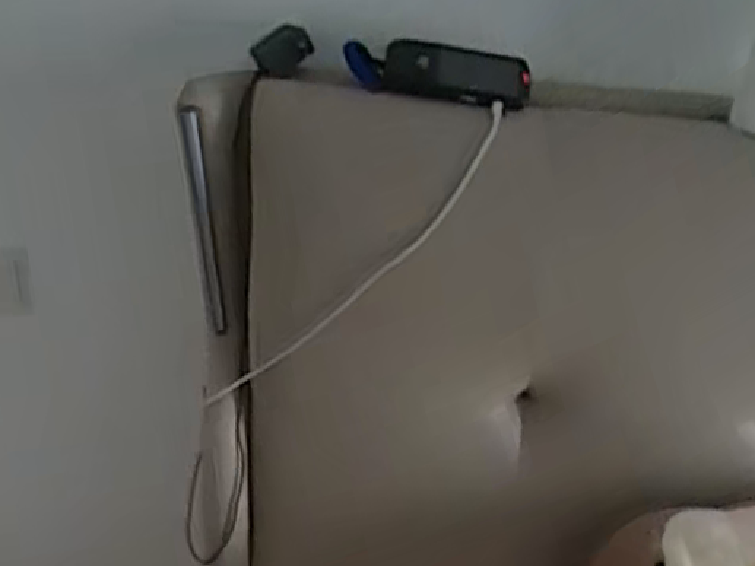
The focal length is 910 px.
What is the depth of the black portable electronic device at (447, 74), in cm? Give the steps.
Edge pixels: (382, 63), (531, 86)
Physical size ≈ 16.0 cm
Size in pixels = √((531 − 382)² + (86 − 63)²) = 151 px
Distance = focal length × physical size ÷ size in pixels = 910 × 16.0 ÷ 151 = 96.4 cm
